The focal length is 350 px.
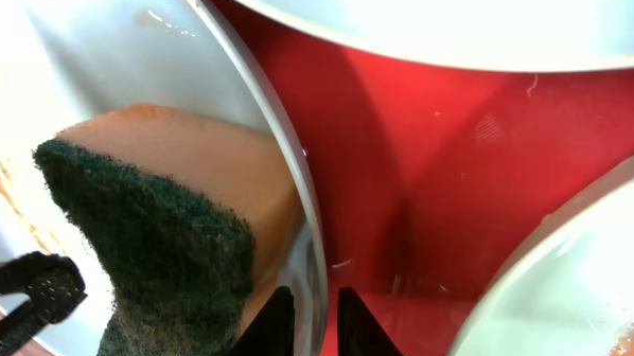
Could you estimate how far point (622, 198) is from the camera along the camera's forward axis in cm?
6.8

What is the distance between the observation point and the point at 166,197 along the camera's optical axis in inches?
2.70

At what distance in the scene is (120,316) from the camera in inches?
3.56

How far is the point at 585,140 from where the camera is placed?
6.9cm

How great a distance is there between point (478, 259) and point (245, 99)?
0.241 ft

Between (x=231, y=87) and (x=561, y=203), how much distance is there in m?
0.083

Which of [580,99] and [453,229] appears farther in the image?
[453,229]

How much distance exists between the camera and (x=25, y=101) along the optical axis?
117 mm

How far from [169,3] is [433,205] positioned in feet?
0.267

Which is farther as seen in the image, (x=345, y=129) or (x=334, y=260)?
(x=334, y=260)

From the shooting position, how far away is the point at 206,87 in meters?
0.090

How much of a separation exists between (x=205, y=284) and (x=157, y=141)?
0.036m

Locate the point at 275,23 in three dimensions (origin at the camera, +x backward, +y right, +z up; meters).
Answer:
(-0.080, -0.010, 0.036)

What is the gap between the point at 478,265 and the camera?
0.091 metres

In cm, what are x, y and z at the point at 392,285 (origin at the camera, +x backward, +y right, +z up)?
(-10.3, 2.3, -3.2)

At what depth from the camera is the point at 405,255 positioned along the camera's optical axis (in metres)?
0.097

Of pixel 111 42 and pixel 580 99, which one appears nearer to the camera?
pixel 580 99

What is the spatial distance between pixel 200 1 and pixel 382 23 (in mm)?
44

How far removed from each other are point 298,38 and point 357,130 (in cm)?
2.6

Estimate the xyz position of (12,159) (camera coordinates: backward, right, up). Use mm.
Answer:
(-135, -122, 7)

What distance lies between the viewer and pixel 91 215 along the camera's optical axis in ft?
0.249
